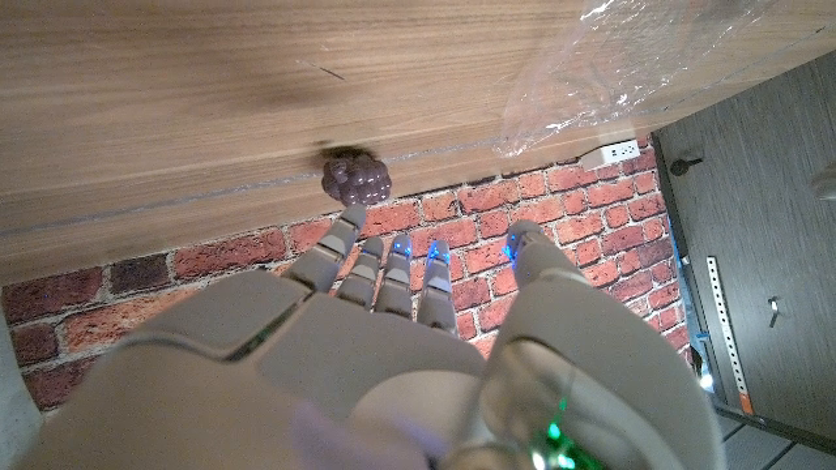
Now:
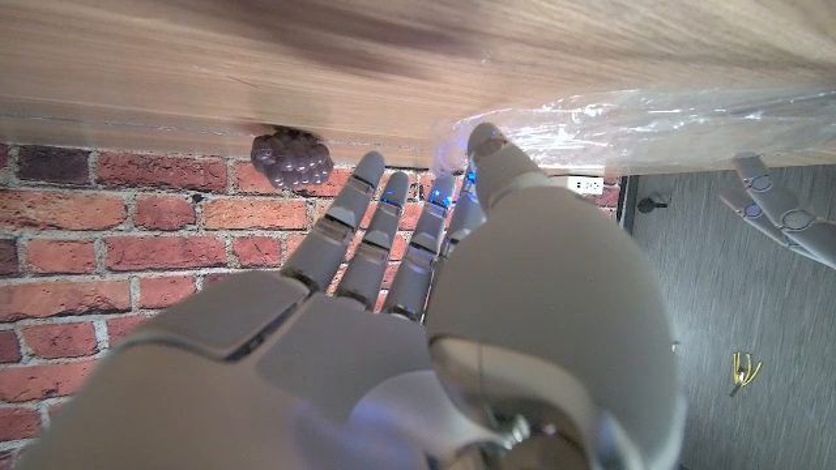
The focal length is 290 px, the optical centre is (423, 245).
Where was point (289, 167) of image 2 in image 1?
[360, 181]
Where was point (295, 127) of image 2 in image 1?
[355, 145]
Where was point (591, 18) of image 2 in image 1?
out of view
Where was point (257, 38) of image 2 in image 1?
out of view
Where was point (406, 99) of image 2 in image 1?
[476, 50]
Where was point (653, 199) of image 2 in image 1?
[684, 158]
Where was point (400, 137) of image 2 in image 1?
[451, 129]
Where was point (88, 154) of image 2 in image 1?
[165, 256]
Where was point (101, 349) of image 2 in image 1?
hidden
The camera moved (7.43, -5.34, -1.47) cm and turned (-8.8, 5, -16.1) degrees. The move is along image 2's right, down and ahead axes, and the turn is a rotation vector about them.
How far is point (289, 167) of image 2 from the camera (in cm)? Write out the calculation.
In image 1: (360, 181)
Lens distortion: small
Without the rotation = (360, 181) rotated by (8.8, -5, 16.1) degrees = (358, 111)
Shift in x = 358 - 289 = 69 px
Pixels from centre = 358 - 423 = -65 px
Depth = (focal length * move right - pixels from centre * move ahead) / shift = (290 * 7.43 - (-65) * (-1.47)) / 69 = (2154.7 - 95.55) / 69 = 2059.15 / 69 = 29.8 cm
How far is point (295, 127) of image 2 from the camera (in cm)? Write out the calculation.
In image 1: (355, 145)
Lens distortion: small, but non-square pixels can throw off triangulation
Depth by eye: about 30.5 cm
